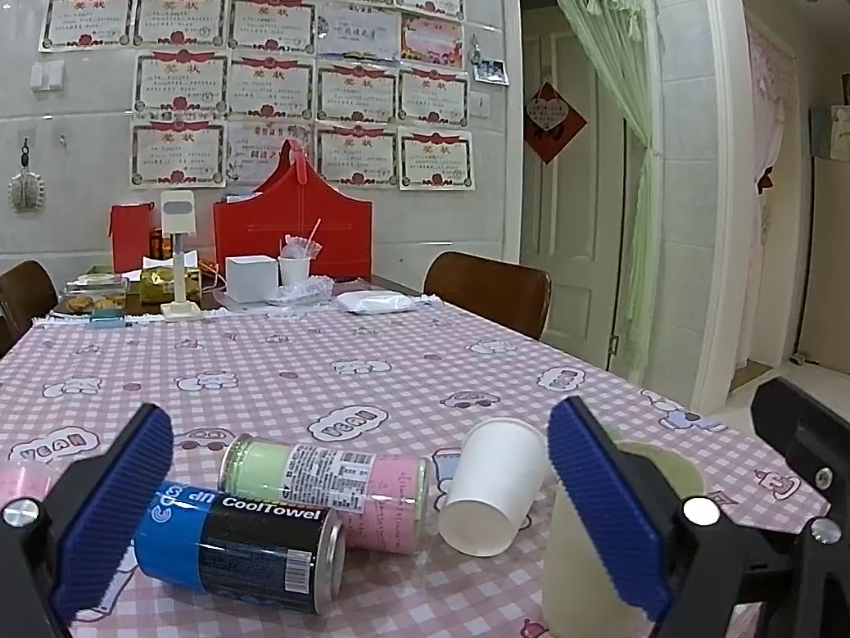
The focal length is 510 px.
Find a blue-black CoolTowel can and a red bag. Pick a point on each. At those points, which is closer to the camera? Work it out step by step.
Blue-black CoolTowel can: at (240, 548), depth ~ 23.1 cm
Red bag: at (293, 220), depth ~ 127.0 cm
Comparison: 23.1 < 127.0
Closer to the camera: blue-black CoolTowel can
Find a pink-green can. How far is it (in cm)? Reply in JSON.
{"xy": [330, 482], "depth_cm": 29.4}
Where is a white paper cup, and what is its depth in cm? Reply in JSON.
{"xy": [494, 490], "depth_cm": 29.3}
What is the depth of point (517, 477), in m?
0.307
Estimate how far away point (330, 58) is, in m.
1.454
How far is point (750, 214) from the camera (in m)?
1.821
